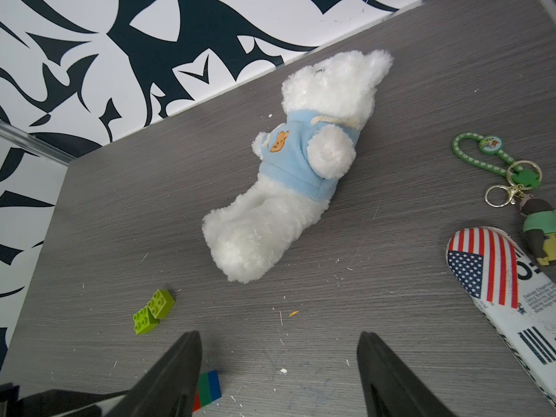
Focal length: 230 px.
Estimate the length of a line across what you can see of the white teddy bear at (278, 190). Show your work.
Actual span: about 28.1 cm
Opposite edges: (228, 277), (360, 52)
Apparent span = sqrt((360 - 228)^2 + (277 - 52)^2) = 261 px
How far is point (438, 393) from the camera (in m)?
0.23
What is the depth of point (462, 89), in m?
0.32
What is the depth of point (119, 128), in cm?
66.9
